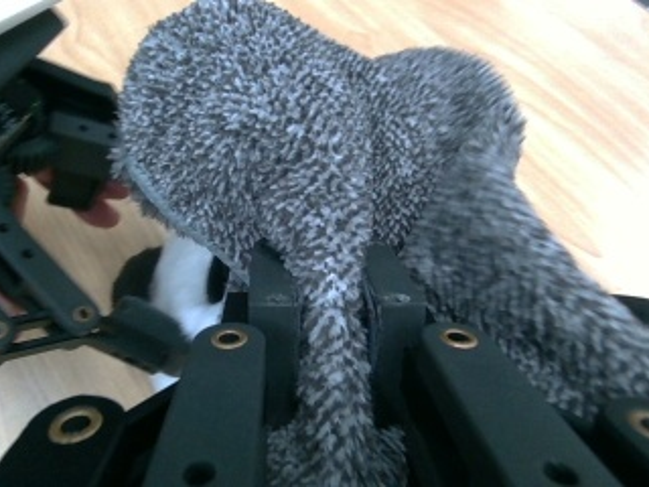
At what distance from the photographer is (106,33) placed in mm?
296

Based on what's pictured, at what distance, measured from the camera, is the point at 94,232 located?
0.761 ft

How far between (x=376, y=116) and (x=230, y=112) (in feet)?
0.12

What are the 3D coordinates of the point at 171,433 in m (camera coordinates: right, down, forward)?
(-0.018, 0.023, 0.051)

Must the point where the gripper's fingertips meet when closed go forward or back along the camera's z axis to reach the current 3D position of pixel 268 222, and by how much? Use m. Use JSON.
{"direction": "back", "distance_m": 0.022}

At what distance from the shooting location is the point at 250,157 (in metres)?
0.09

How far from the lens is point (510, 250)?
8.8cm

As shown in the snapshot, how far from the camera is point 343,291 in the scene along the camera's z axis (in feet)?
0.27

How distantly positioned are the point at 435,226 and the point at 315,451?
52mm

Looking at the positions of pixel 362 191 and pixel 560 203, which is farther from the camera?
pixel 560 203

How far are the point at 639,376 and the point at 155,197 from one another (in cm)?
9.3

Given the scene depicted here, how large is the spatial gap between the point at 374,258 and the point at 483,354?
29 millimetres

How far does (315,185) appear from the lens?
91 millimetres

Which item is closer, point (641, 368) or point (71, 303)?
point (641, 368)

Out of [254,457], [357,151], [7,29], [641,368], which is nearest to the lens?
[254,457]

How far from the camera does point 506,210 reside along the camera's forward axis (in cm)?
9.1

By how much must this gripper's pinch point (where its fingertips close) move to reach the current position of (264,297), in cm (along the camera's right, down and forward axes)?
(-0.8, 0.3, -3.6)

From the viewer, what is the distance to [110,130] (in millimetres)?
161

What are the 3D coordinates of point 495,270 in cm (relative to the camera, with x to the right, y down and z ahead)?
(3.3, 0.5, 8.9)

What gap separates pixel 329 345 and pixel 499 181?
0.163 ft

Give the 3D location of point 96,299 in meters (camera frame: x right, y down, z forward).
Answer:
(-0.117, 0.029, 0.216)

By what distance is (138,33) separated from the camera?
29.8 centimetres

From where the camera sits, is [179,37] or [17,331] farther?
[17,331]

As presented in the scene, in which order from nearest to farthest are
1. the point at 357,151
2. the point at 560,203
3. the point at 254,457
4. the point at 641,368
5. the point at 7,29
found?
the point at 254,457
the point at 641,368
the point at 357,151
the point at 7,29
the point at 560,203

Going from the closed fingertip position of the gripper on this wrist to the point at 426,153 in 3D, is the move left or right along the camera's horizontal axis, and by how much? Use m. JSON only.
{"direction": "right", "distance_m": 0.026}

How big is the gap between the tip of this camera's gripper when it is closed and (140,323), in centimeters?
6.0

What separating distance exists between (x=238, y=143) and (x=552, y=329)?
0.07 m
